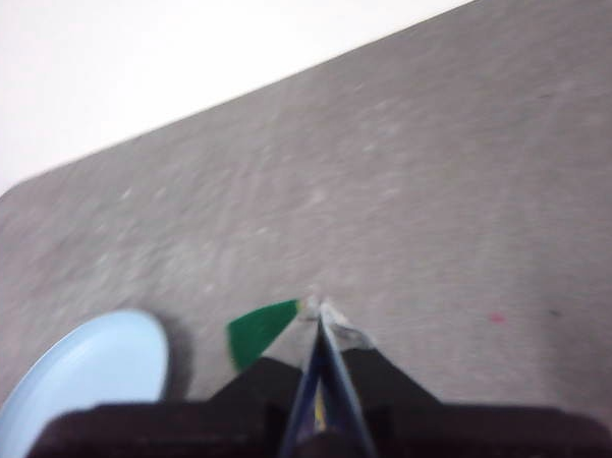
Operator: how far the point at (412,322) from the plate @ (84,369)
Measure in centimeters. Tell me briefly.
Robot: The 3D distance between the point at (412,322) and the plate @ (84,369) comes to 34.3 centimetres.
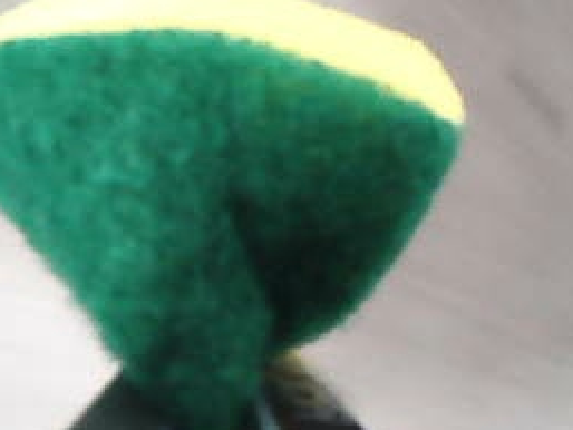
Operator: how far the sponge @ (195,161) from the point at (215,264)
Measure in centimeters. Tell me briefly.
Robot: The 3D distance between the sponge @ (195,161) and the point at (215,264) comes to 1.1 centimetres.
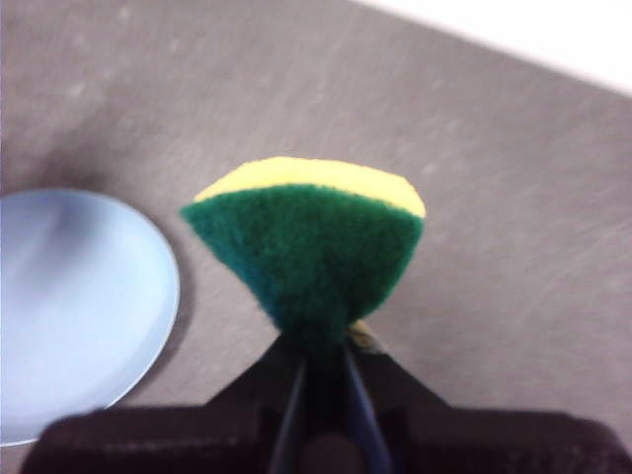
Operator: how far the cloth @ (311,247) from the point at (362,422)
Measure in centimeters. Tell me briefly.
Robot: The 3D distance between the cloth @ (311,247) and the point at (362,422) comes to 3.8 centimetres.
